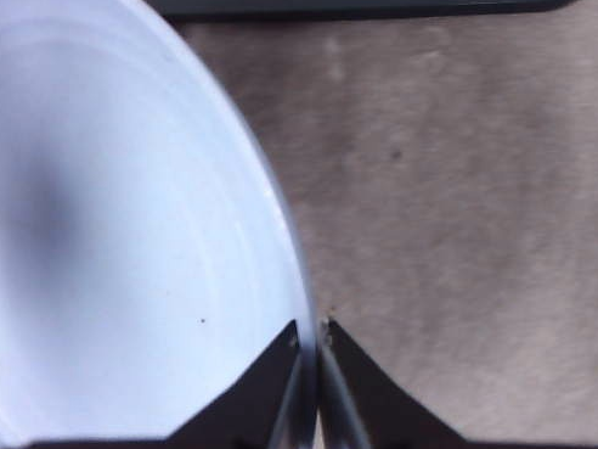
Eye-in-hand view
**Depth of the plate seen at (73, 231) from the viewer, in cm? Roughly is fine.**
19 cm or so.

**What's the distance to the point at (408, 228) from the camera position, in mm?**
The point at (408, 228) sits about 252 mm away.

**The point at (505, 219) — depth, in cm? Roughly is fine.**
I'd say 23 cm.

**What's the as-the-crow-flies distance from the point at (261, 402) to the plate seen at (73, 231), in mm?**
They're about 121 mm apart.

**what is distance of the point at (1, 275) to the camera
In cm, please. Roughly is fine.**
20 cm or so.

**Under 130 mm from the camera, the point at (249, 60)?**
No

